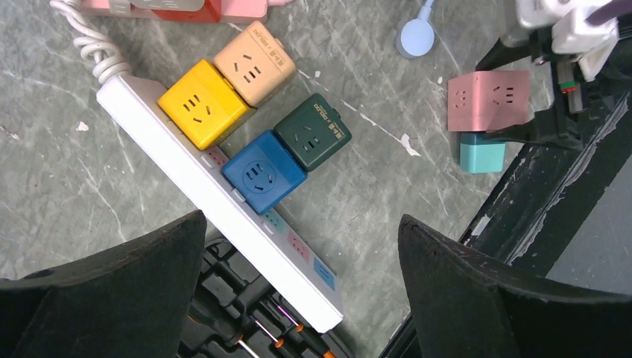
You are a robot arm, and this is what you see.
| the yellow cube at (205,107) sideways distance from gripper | Left by 9 centimeters. |
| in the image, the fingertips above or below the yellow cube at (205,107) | Below. |
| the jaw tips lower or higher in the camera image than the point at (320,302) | Higher. |
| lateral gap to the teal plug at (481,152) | Right by 18 centimeters. |
